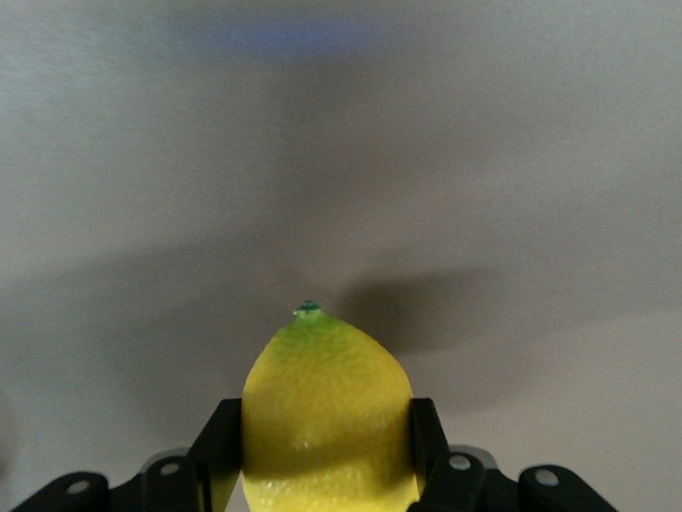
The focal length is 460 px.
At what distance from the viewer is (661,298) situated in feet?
0.568

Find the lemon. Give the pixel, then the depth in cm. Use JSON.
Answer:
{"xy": [326, 418], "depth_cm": 13.0}

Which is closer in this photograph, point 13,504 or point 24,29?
point 24,29

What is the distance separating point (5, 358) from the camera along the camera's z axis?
0.736 feet

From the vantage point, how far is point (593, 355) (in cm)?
19.0

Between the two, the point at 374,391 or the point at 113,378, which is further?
the point at 113,378

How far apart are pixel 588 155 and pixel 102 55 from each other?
0.161 metres

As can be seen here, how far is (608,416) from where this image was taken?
0.207m

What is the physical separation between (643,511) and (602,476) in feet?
0.129

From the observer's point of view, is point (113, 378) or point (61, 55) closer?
point (61, 55)

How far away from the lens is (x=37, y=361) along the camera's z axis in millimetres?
223

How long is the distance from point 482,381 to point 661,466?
10.8cm

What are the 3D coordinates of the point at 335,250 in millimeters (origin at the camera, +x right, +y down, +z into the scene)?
(-2, -2, 176)

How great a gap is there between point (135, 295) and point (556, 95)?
0.177 m

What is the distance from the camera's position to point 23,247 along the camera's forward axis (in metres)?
0.190

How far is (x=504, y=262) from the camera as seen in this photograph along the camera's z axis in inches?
6.76

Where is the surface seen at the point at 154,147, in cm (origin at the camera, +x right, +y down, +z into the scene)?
(-6.5, -3.8, 16.2)

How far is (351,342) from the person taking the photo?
0.147 meters
